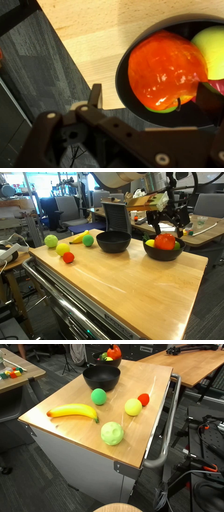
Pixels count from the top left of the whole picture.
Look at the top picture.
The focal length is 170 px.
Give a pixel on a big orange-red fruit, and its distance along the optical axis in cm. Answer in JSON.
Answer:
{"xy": [166, 67], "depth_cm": 15.0}

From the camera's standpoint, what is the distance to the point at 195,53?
154mm

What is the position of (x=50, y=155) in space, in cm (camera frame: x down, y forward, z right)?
(3.2, 7.8, -2.7)

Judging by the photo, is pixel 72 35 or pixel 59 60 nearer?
pixel 72 35

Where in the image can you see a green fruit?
[158,111]

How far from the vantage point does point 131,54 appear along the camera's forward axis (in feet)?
0.594

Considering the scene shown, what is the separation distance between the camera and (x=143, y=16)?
219 millimetres

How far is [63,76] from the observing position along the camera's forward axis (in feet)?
5.106

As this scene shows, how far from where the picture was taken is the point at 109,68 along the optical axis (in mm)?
290

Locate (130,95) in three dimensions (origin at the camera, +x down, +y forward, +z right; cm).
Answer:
(1.7, 25.1, 2.7)

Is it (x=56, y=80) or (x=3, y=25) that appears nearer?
(x=3, y=25)

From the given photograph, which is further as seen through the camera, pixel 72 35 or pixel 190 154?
pixel 72 35

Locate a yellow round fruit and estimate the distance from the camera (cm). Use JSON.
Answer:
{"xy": [221, 51], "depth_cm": 16.1}

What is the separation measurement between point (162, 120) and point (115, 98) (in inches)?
4.41

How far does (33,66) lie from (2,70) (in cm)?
34.0

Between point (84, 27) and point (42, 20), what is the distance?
1131 mm

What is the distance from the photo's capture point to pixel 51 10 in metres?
0.242

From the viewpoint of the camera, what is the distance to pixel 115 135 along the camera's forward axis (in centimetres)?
8.1

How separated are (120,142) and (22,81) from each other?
184.1cm

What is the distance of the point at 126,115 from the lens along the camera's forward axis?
5.950 ft
